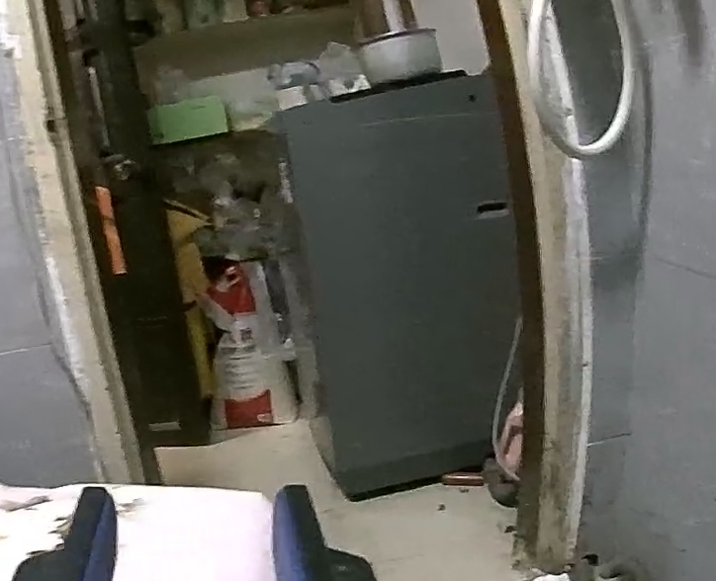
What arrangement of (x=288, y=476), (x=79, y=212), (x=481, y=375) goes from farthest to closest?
1. (x=288, y=476)
2. (x=481, y=375)
3. (x=79, y=212)

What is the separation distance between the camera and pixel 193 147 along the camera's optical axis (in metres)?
1.86

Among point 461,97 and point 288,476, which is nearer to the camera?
point 461,97

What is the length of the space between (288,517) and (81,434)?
31.89 inches

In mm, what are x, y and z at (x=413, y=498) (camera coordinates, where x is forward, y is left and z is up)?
(1310, -140, -456)

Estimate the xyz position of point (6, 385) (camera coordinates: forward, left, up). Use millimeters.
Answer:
(764, 503, -134)

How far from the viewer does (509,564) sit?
104.1 centimetres

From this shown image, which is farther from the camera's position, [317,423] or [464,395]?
[317,423]

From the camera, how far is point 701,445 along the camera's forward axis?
73.7cm

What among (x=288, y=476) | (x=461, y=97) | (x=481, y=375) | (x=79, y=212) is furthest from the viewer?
(x=288, y=476)

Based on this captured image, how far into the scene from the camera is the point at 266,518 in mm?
432

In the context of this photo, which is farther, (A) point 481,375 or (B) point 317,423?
(B) point 317,423

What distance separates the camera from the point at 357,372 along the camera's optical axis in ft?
4.08

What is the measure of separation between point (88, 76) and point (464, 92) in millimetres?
982

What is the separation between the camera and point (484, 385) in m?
1.30

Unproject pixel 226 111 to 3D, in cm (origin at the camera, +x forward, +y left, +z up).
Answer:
(189.9, 40.2, 59.2)

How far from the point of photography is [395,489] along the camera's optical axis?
1352 millimetres

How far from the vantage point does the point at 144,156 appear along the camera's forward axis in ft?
5.19

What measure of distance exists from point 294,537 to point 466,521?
120.1 centimetres

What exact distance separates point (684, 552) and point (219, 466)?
1.20m

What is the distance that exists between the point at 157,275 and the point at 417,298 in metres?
0.74

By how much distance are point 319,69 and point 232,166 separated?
1.743 ft

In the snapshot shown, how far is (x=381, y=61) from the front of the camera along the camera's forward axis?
130.8 centimetres
